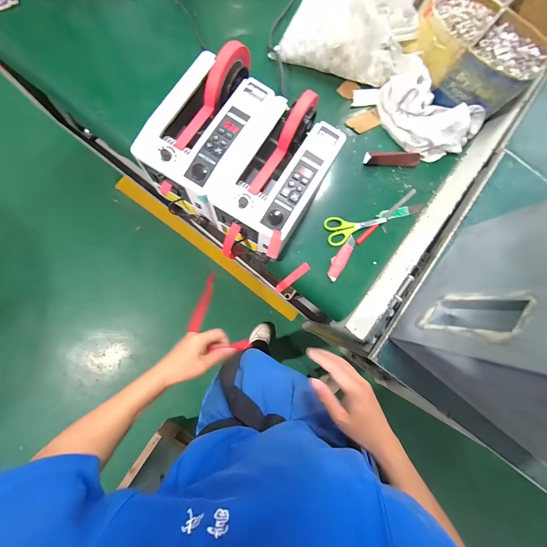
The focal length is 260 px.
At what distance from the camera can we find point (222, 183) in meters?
0.38

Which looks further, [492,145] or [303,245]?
[492,145]

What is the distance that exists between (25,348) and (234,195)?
4.439 feet

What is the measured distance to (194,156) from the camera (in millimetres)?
388

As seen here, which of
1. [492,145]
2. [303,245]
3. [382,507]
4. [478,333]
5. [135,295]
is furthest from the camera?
[135,295]

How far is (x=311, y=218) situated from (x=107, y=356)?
1.16 m

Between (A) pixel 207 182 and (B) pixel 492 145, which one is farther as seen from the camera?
(B) pixel 492 145

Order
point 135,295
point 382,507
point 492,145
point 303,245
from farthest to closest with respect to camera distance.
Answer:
1. point 135,295
2. point 492,145
3. point 303,245
4. point 382,507

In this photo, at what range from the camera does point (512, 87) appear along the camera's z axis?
0.50 m

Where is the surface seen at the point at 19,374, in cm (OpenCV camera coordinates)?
(-110.8, 44.1, 111.6)

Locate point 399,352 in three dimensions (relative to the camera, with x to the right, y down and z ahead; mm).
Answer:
(256, 161, 522)

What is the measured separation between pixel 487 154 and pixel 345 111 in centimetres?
34.4

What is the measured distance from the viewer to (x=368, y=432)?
29.7cm

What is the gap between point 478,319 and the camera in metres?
0.42

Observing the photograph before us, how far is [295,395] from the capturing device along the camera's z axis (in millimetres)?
400

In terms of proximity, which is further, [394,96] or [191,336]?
[394,96]

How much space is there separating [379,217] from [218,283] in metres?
0.86

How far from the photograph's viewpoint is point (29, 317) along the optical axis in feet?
3.77

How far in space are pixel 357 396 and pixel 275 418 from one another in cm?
12.0

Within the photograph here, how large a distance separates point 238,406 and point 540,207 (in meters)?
0.55

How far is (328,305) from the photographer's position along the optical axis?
0.53 m

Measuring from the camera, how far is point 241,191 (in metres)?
0.39

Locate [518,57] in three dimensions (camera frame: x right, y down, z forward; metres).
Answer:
(0.494, -0.437, 0.517)
